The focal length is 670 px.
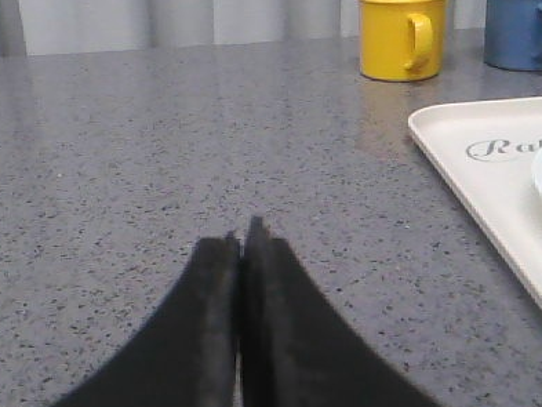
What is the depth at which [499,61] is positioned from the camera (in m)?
0.59

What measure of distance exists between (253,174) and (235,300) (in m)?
0.30

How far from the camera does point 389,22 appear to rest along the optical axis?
1.767 feet

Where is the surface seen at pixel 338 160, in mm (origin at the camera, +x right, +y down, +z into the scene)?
(41, -26, 416)

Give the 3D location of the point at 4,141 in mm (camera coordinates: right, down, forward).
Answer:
(-190, -44, 476)

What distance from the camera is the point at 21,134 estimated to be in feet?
1.60

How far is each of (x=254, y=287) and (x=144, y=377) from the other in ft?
0.11

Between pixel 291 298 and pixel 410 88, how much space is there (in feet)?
1.55

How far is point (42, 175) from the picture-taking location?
416mm

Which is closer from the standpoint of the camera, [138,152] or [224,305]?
[224,305]

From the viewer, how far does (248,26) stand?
714 millimetres

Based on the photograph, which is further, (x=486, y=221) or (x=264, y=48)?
(x=264, y=48)

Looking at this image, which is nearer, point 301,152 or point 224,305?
point 224,305

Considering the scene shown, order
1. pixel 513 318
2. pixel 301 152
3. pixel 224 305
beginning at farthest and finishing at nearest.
pixel 301 152
pixel 513 318
pixel 224 305

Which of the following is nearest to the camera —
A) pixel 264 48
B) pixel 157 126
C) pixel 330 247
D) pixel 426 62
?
pixel 330 247

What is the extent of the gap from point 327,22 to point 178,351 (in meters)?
0.69

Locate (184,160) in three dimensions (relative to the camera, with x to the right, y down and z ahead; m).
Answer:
(-0.055, -0.027, 0.426)

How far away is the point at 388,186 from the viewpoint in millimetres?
380

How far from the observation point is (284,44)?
70.8 cm

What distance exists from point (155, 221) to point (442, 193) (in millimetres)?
153

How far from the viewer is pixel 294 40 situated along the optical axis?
2.380 ft

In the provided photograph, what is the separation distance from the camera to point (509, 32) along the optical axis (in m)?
0.57

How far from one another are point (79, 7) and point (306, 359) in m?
0.68
